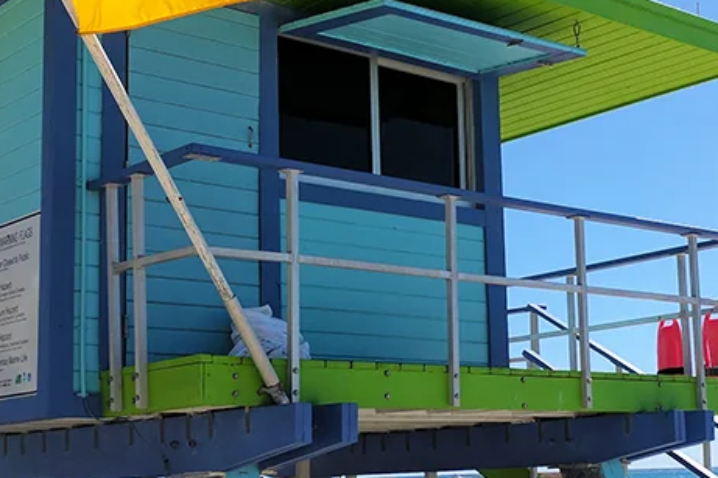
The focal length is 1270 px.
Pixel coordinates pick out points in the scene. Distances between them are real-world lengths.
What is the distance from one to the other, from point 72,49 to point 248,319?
6.54ft

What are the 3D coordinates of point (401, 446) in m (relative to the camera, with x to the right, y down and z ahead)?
(0.35, 1.75, 10.59)

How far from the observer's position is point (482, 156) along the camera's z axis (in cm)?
968

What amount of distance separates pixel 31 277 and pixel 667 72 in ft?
18.1

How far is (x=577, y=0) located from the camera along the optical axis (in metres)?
9.03

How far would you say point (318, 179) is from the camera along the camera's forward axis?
7.90 m

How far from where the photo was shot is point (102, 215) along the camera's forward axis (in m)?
7.79

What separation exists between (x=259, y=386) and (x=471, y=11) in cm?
365

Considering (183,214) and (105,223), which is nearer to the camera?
(183,214)

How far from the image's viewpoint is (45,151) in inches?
308

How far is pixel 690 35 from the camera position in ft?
32.1

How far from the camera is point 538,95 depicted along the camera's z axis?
11.0 m

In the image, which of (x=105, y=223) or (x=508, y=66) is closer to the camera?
(x=105, y=223)

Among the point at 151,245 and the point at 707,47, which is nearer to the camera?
the point at 151,245

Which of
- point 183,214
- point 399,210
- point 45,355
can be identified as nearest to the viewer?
point 183,214

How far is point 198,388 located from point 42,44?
8.84 feet

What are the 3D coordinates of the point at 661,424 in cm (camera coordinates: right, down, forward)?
(215, 132, 884)

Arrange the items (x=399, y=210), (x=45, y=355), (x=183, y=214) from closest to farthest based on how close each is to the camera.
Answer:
(x=183, y=214) < (x=45, y=355) < (x=399, y=210)

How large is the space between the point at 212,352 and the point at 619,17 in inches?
152

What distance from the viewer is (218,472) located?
7.26m

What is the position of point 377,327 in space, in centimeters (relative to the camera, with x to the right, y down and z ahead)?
(13, 62, 881)

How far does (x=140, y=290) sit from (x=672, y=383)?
4233 mm

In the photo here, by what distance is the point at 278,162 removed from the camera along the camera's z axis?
714 centimetres
